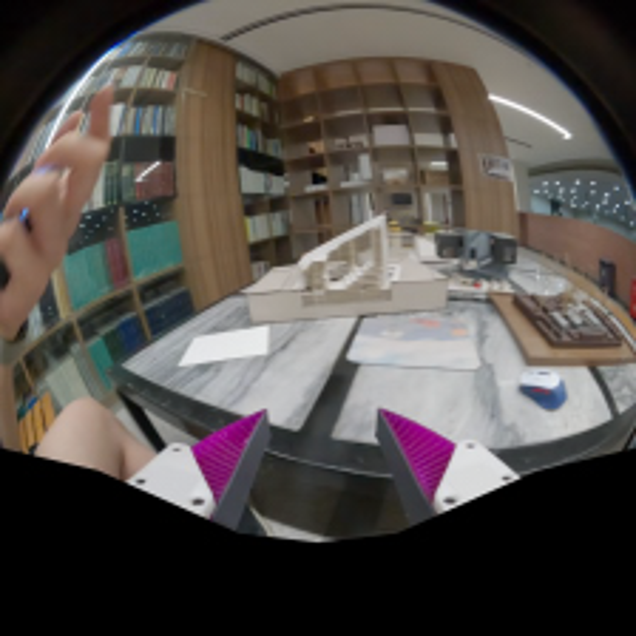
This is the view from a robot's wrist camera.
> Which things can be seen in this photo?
In view are a table, a pale architectural-looking model, a white sheet, a pastel mat, a computer mouse, a brown model on a wooden board, bookshelves with books, a person's hand and knee, and two gripper fingers.
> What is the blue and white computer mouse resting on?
The mouse is resting on the grey marble-patterned table.
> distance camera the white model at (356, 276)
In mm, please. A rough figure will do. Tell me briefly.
The camera is 631 mm from the white model at (356, 276).
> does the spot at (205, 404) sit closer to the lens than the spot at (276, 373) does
yes
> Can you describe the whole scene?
A gripper with two magenta-faced fingers points toward a grey marbled table in a room lined with tall bookshelves. Architectural-looking models, a sheet of white paper and a computer mouse sit on the table. A person's hand and bare knee show at the left.
